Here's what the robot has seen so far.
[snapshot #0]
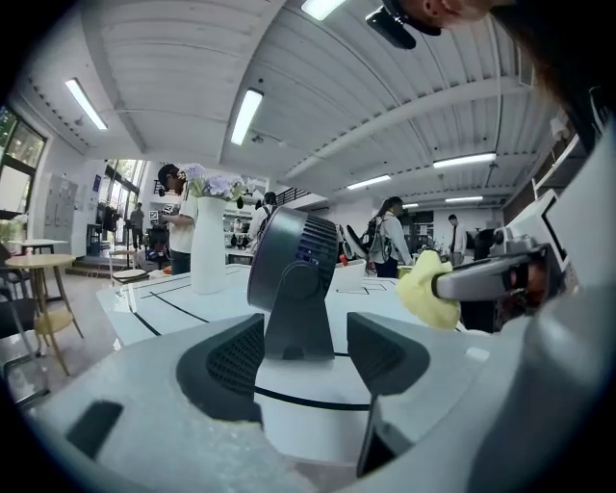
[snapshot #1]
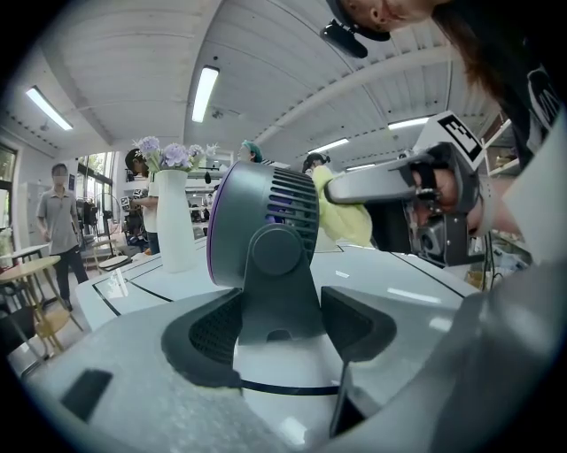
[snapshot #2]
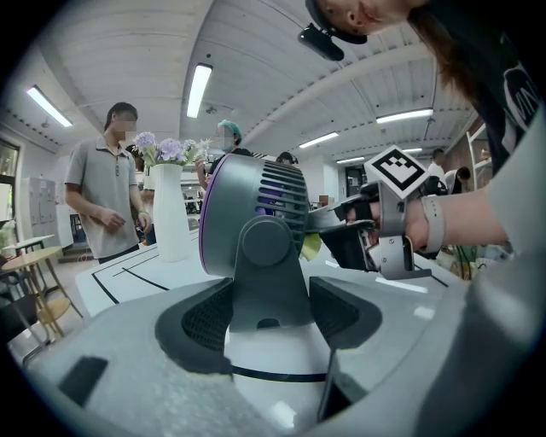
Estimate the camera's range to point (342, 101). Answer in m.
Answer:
1.96 m
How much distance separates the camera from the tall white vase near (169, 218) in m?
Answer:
0.26 m
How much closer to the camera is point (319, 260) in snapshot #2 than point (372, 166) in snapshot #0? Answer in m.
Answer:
2.94 m
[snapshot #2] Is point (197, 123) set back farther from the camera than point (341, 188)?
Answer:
no
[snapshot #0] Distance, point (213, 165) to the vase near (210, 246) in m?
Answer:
3.81 m
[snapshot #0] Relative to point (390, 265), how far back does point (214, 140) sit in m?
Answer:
0.59 m
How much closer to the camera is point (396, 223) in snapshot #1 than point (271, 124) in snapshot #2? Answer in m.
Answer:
2.63 m
